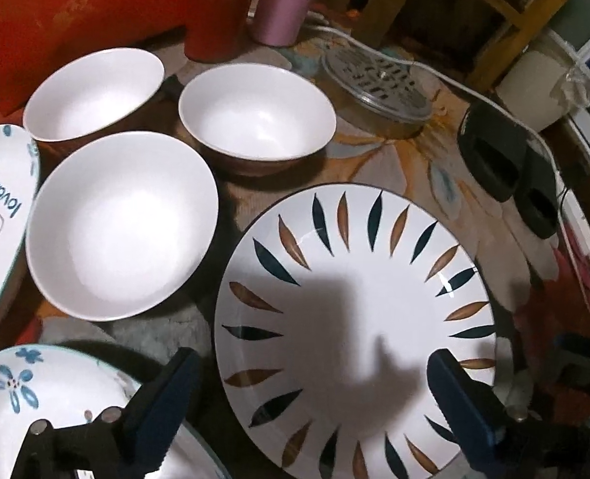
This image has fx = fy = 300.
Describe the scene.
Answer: Three bowls and several decorated plates are spread out on a surface covered with a floral-patterned cloth. A round metal object with a slotted top, some dark objects and a pale cable are further back. Two dark gripper fingers reach in from the bottom of the view.
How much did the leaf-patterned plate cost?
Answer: The photo doesn't show the plate's price, so I can't tell.
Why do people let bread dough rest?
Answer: Resting gives the yeast time to make gas, so the dough rises and the bread turns out lighter.
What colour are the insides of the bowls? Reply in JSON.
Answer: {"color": "white"}
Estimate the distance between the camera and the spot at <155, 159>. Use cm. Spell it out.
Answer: sixteen centimetres
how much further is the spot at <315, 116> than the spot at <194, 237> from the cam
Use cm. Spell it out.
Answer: six centimetres
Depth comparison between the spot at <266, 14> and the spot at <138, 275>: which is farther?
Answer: the spot at <266, 14>
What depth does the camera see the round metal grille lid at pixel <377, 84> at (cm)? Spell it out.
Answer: twenty-eight centimetres
